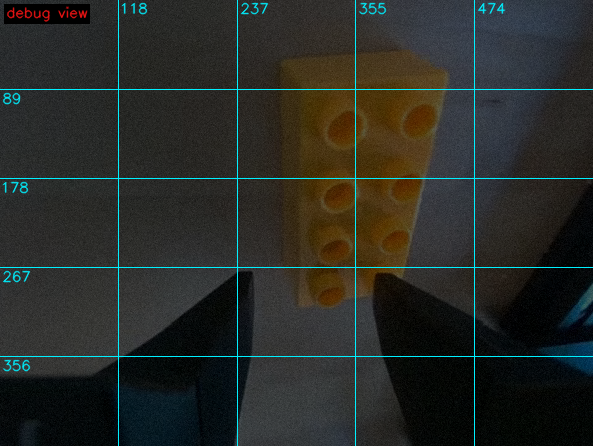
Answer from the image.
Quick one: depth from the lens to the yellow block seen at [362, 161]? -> 0.095 meters.
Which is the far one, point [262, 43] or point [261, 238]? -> Point [261, 238].
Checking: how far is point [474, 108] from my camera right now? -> 0.116 meters.
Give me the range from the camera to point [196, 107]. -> 0.096 meters.
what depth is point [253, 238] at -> 0.125 meters.
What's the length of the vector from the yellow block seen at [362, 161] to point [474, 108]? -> 0.045 meters.
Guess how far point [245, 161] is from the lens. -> 0.108 meters.
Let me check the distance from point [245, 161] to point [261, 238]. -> 0.028 meters.
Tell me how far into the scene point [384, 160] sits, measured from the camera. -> 0.096 meters.
